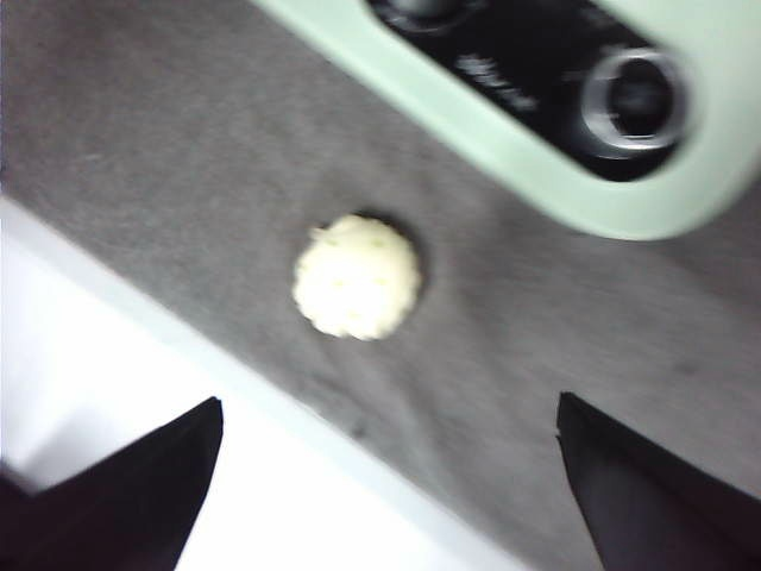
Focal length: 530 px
Q: whats the distance to the flecked bun from the gripper fingers
(Unit: metres)
A: approx. 0.115m
